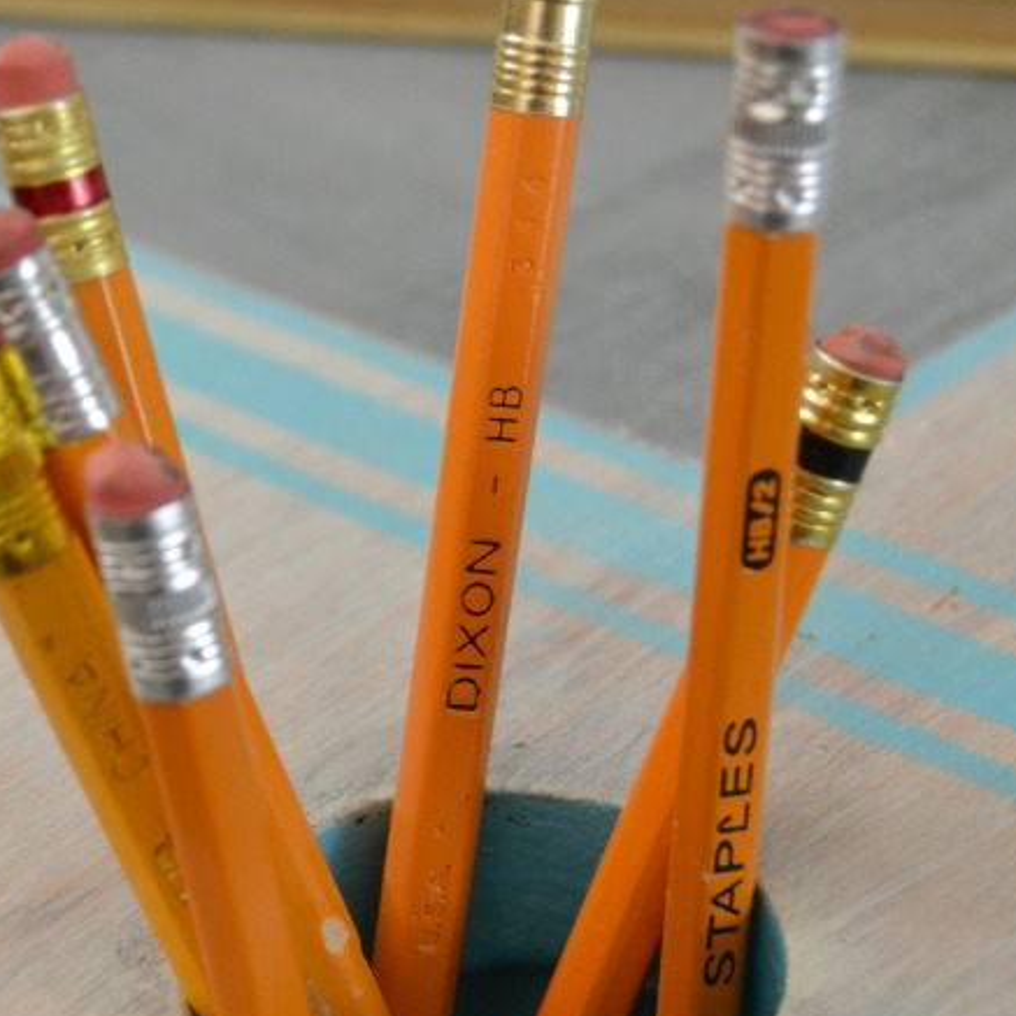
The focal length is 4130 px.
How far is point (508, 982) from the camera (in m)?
0.381
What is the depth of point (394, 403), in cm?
43.0
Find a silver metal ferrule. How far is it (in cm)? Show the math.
Location: (780, 119)
Edges: (770, 229), (793, 10)
Size in pixels = sqrt((793 - 770)^2 + (229 - 10)^2) = 220 px
Real size: about 1.5 cm
Distance from the camera = focal length * real size / size in pixels = 4130 * 1.5 / 220 = 28.2 cm
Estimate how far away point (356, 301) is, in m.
0.452
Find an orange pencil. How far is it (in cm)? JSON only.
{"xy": [494, 445], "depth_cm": 33.7}
